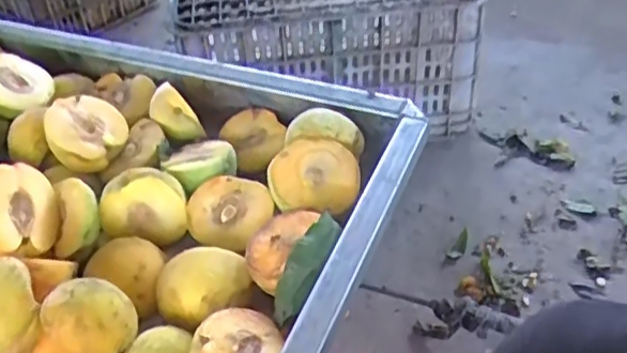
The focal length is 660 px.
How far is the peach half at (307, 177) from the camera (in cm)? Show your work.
Opposite edges: (266, 176), (360, 176)
True size: about 7.2 cm
Apparent size = 360 - 266 = 94 px
Distance from the camera = focal length * true size / apparent size = 660 * 7.2 / 94 = 50.6 cm
